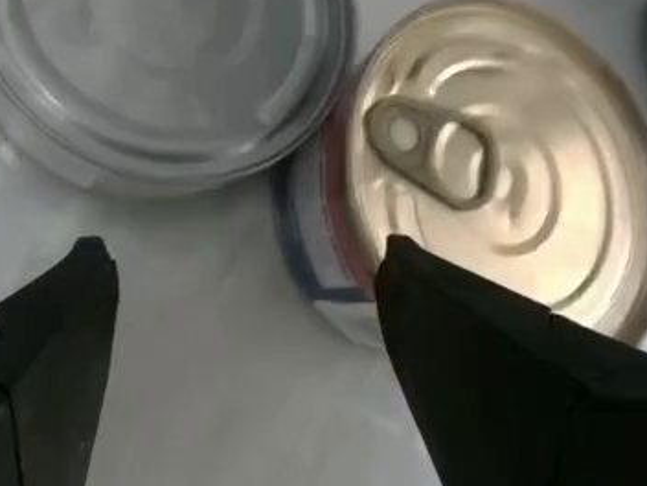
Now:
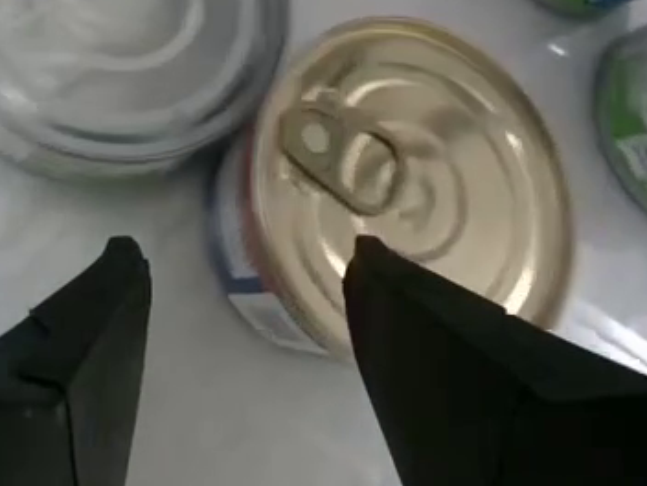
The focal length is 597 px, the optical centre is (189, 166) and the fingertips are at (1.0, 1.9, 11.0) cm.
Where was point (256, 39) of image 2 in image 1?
[323, 37]
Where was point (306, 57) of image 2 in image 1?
[384, 49]
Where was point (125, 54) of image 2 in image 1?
[189, 65]
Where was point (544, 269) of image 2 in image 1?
[642, 251]
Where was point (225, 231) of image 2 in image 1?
[308, 240]
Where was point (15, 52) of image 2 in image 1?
[70, 67]
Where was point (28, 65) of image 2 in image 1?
[87, 81]
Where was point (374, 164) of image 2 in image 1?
[464, 156]
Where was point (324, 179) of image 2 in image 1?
[417, 176]
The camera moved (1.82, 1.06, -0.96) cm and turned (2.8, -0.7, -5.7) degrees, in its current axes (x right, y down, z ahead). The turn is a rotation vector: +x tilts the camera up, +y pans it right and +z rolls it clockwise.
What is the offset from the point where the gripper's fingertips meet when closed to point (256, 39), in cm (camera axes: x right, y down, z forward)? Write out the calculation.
Same point in image 1: (323, 37)
Lens distortion: small
Corrected for the turn = (323, 37) rotated by (-2.8, 0.7, 5.7) degrees = (340, 81)
Disparity in x = 340 - 256 = 84 px
Pixels from centre = 340 - 189 = 151 px
Depth = (focal length * move right - pixels from centre * move ahead) / disparity = (597 * 1.82 - 151 * (-0.96)) / 84 = (1086.54 - (-144.96)) / 84 = 1231.5 / 84 = 14.7 cm
Right of the camera = (x - centre x) * depth / focal length = (256 - 189) * 14.7 / 597 = 1.6 cm
Down from the camera = (y - centre y) * depth / focal length = (39 - 166) * 14.7 / 597 = -3.1 cm
From the fingertips = (right, down, depth) - fingertips = (1.6, -3.1, 14.7) - (1.0, 1.9, 11.0) = (0.6, -5.0, 3.7) cm
Between the fingers? no
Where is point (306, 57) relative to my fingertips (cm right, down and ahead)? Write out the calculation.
Same point in image 1: (384, 49)
Lens distortion: small
Corrected for the turn = (384, 49) rotated by (-2.8, 0.7, 5.7) degrees = (400, 99)
Disparity in x = 400 - 306 = 94 px
Pixels from centre = 400 - 189 = 211 px
Depth = (focal length * move right - pixels from centre * move ahead) / disparity = (597 * 1.82 - 211 * (-0.96)) / 94 = (1086.54 - (-202.56)) / 94 = 1289.1 / 94 = 13.7 cm
Right of the camera = (x - centre x) * depth / focal length = (306 - 189) * 13.7 / 597 = 2.7 cm
Down from the camera = (y - centre y) * depth / focal length = (57 - 166) * 13.7 / 597 = -2.5 cm
From the fingertips = (right, down, depth) - fingertips = (2.7, -2.5, 13.7) - (1.0, 1.9, 11.0) = (1.7, -4.4, 2.7) cm
Between the fingers? no
